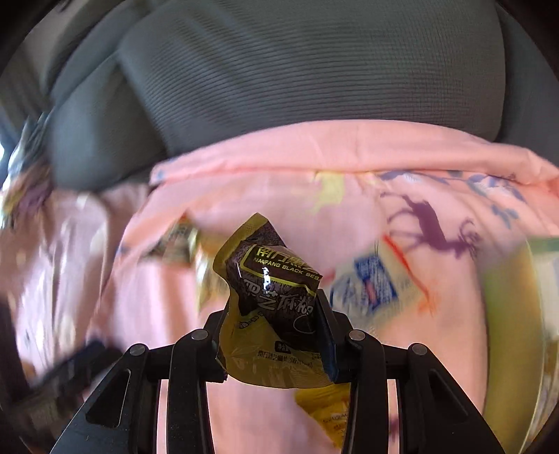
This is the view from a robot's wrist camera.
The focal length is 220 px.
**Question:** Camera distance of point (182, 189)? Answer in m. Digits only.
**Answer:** 0.314

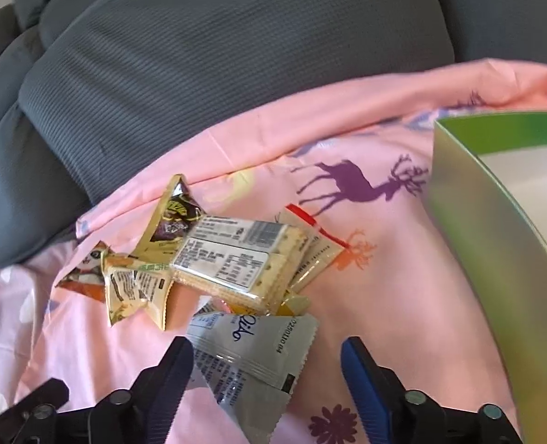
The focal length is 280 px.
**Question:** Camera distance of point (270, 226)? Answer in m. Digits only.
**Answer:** 0.182

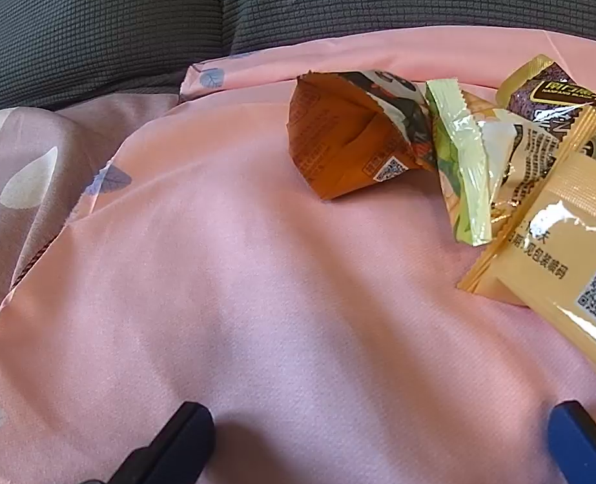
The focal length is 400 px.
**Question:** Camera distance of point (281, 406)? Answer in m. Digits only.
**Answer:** 0.104

